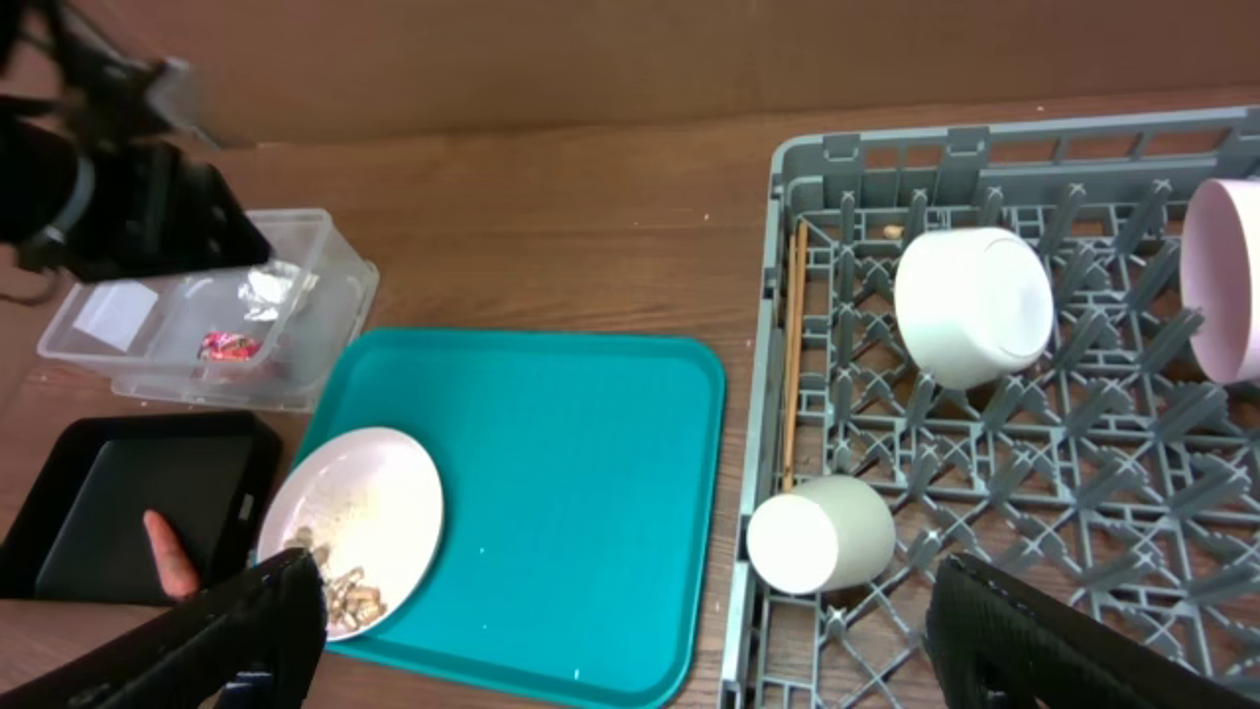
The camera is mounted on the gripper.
- Determine the physical width of the cup at <973, 302>. Measure in inches. Number only.
= 4.2
